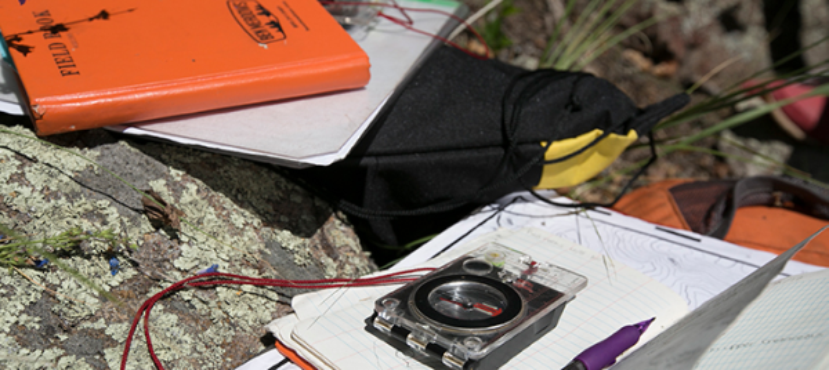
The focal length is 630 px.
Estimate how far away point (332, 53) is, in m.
0.32
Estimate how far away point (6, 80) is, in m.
0.28
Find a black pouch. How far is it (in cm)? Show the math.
Location: (478, 144)
Opposite edges: (312, 188), (683, 94)
Size in pixels = sqrt((683 - 312)^2 + (188 - 94)^2) = 383 px
Real size ≈ 22.0 cm
Distance = focal length * real size / size in pixels = 630 * 22.0 / 383 = 36.2 cm
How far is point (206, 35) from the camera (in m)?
0.31
